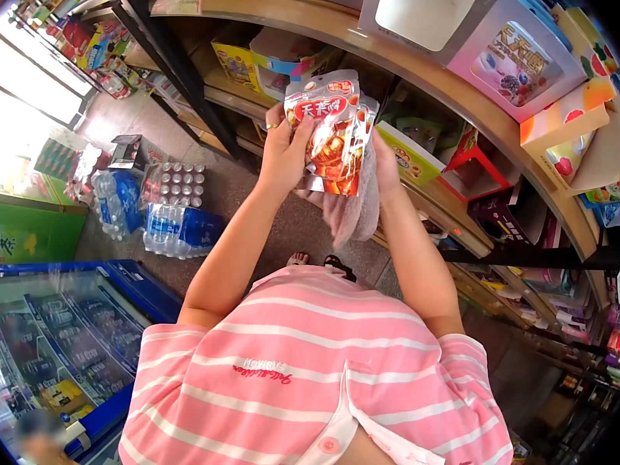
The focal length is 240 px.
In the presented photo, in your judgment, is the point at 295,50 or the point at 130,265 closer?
the point at 295,50

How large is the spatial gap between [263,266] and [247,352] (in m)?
1.136

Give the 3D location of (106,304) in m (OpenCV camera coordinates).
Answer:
(-1.003, 0.364, 0.816)

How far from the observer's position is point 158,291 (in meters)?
1.078

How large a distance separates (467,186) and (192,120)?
48.11 inches

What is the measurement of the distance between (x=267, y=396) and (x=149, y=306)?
3.873 ft

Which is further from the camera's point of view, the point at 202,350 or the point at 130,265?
the point at 130,265

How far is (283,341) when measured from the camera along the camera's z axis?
197 mm

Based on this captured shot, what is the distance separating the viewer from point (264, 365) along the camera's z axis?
0.171 metres

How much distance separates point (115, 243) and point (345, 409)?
1.798 m

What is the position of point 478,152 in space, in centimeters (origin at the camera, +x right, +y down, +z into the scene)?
(28.4, -13.2, 31.1)

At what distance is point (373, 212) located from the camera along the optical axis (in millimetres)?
306

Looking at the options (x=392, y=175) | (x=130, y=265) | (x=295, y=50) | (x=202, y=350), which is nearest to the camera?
(x=202, y=350)

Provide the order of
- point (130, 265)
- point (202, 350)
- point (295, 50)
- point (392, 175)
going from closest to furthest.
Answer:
point (202, 350) < point (392, 175) < point (295, 50) < point (130, 265)

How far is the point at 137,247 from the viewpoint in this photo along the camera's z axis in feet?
4.085

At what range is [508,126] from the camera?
0.549 ft

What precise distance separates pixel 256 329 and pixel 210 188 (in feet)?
4.254

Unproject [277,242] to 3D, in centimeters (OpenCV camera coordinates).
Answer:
(-17.7, 5.5, 129.2)

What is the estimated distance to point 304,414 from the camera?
0.133 metres

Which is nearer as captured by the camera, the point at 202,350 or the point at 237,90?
the point at 202,350

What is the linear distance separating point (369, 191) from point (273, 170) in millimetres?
120

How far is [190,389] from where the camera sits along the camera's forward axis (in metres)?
0.140

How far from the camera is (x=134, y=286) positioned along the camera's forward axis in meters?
0.982
